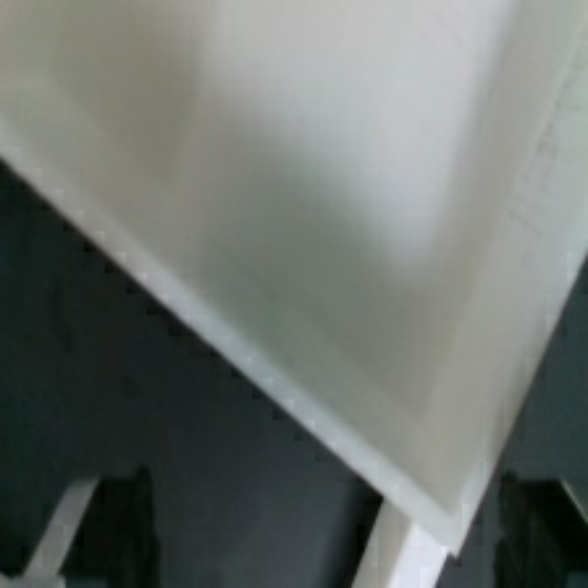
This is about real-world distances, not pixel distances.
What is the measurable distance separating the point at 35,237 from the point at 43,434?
0.196 ft

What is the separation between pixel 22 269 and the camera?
0.670 ft

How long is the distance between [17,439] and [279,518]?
0.461 feet

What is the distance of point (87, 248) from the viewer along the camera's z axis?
8.01 inches

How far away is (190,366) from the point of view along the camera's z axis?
0.214 m

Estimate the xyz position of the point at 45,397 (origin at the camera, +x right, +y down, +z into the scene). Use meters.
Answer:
(-0.130, 0.031, 0.215)

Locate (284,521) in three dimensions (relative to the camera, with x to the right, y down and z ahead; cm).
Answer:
(-0.7, 7.2, 23.0)

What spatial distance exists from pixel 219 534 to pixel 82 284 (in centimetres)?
10.3

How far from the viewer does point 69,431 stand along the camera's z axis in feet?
0.716

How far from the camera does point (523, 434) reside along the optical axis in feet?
0.734

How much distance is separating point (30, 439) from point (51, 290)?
0.050 meters

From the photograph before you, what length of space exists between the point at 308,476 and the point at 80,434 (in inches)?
4.77

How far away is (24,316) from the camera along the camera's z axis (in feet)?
0.682

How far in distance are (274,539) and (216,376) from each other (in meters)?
0.062

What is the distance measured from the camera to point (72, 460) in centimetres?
22.1

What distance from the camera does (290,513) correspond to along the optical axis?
0.751 feet

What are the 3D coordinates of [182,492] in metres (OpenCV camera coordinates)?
(-0.063, 0.062, 0.225)

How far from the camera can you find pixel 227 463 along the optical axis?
22.3 cm
